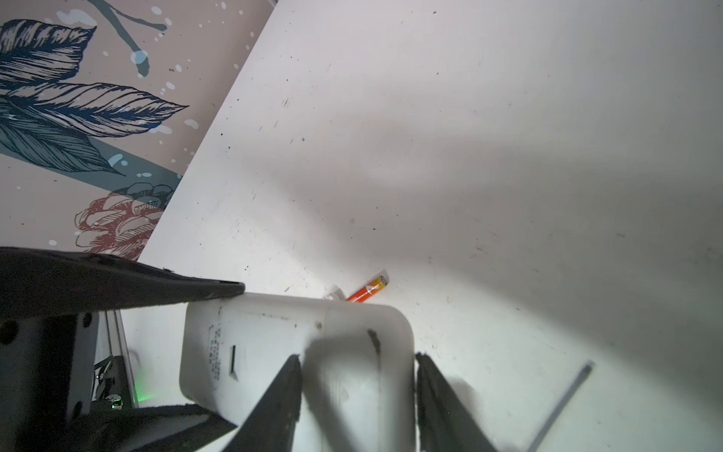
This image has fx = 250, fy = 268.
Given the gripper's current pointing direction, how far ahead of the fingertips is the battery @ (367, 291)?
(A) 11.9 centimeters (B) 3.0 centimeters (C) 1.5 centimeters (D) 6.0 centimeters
A
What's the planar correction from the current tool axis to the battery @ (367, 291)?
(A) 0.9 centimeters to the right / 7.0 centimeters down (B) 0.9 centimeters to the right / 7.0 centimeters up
A
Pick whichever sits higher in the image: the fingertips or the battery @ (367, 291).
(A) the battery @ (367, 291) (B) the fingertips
A
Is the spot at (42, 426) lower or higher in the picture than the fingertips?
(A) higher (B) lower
B
